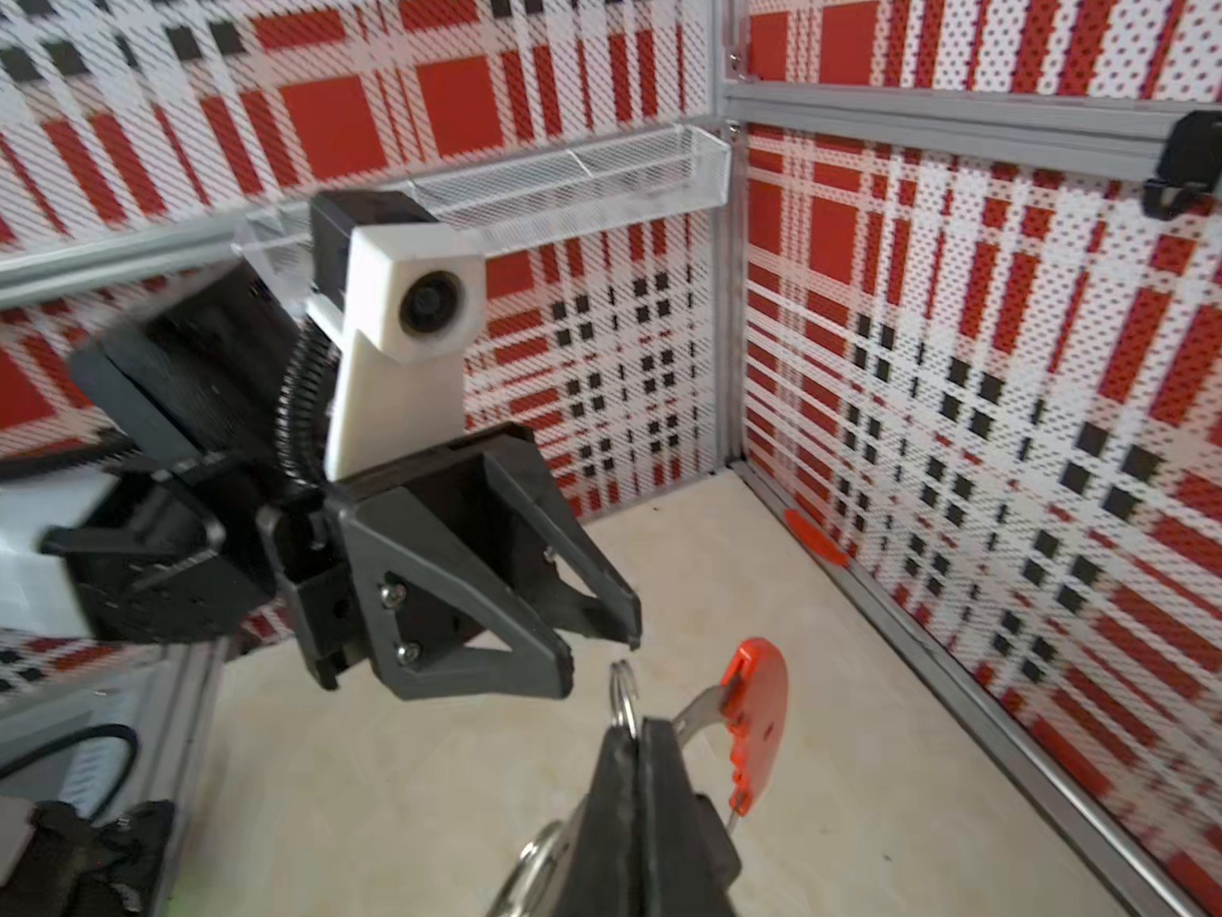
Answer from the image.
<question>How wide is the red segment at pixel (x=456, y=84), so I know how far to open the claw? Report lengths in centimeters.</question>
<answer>6.4</answer>
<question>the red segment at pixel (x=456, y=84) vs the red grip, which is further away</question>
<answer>red segment</answer>
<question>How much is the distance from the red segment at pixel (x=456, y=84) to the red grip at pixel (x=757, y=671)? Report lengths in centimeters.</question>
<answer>57.1</answer>
